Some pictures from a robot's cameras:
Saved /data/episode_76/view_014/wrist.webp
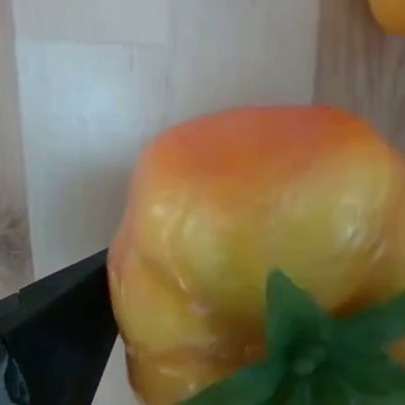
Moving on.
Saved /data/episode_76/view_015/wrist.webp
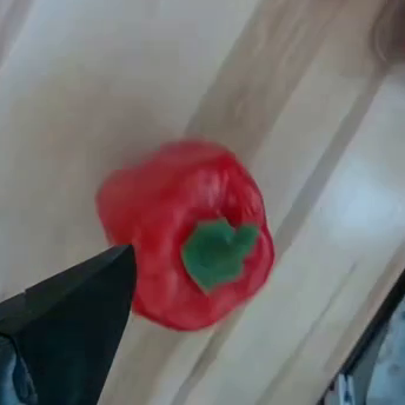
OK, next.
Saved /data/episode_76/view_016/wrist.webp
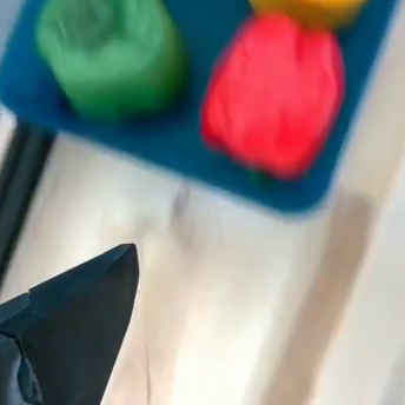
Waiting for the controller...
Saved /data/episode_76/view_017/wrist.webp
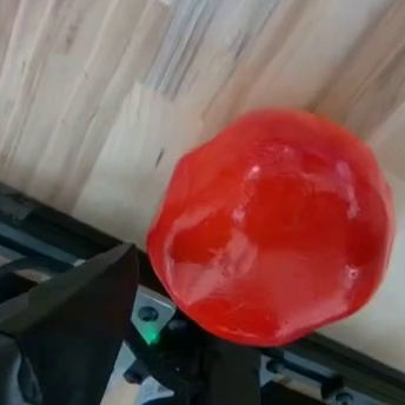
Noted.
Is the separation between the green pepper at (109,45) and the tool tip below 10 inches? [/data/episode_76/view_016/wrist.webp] yes
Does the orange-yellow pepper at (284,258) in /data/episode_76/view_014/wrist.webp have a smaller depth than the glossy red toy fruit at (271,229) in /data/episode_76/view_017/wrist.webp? yes
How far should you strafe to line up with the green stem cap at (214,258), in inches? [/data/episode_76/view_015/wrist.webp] 0.8 inches to the left
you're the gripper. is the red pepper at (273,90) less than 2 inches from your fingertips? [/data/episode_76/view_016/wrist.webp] no
